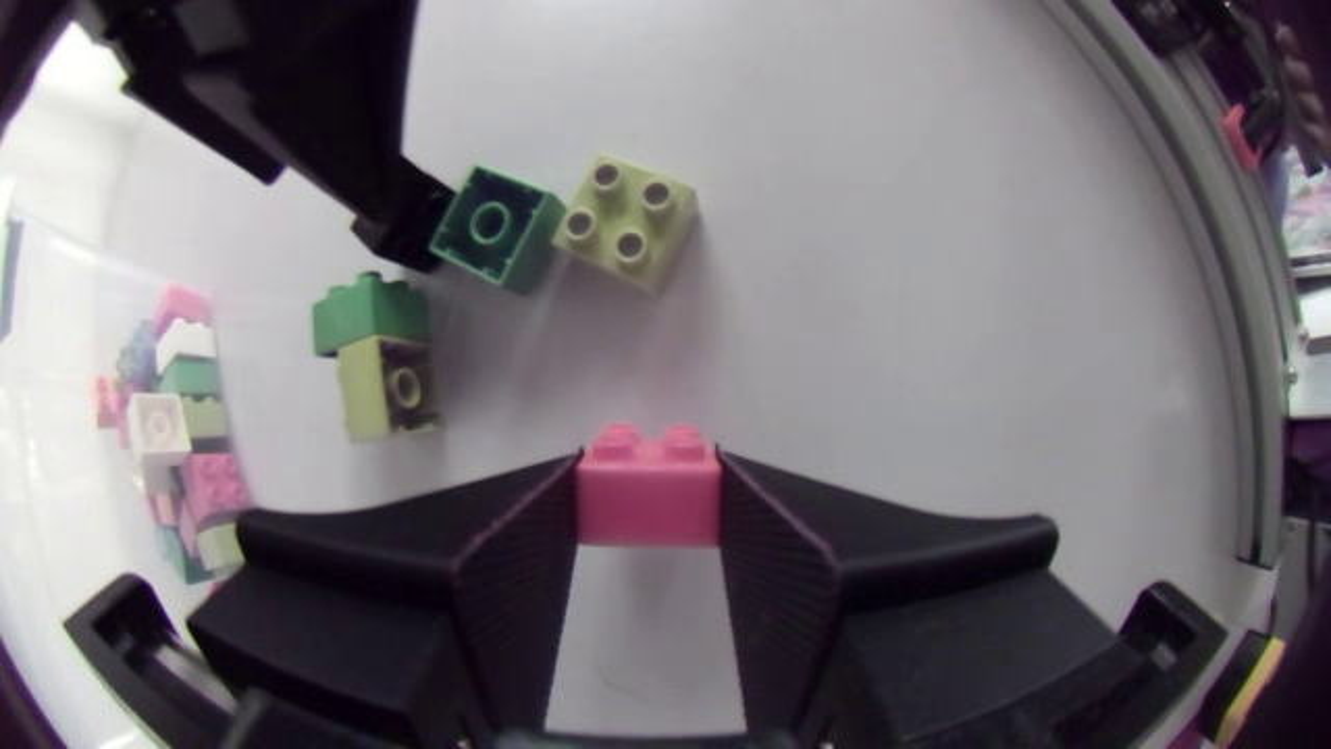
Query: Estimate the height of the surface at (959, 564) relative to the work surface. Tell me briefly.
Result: Measured up from the work surface, the surface at (959, 564) is at 9.4cm.
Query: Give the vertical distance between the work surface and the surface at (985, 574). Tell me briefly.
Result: Relative to the work surface, the height of the surface at (985, 574) is 9.3cm.
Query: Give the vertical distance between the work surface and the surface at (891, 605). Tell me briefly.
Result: Relative to the work surface, the height of the surface at (891, 605) is 9.3cm.
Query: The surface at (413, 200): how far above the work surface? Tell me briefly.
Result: The surface at (413, 200) is 2.9cm above the work surface.
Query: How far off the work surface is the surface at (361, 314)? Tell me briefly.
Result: Measured up from the work surface, the surface at (361, 314) is at 3.1cm.
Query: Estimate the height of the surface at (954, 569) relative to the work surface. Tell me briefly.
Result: Relative to the work surface, the height of the surface at (954, 569) is 9.4cm.
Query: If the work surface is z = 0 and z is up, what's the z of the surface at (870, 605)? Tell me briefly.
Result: The surface at (870, 605) is 9.3cm above the work surface.
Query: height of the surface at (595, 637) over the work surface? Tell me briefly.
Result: The surface at (595, 637) is 0.0cm above the work surface.
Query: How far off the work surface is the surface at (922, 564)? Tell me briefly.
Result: Relative to the work surface, the height of the surface at (922, 564) is 9.4cm.
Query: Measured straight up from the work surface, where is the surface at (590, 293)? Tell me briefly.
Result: The surface at (590, 293) is 0.0cm above the work surface.
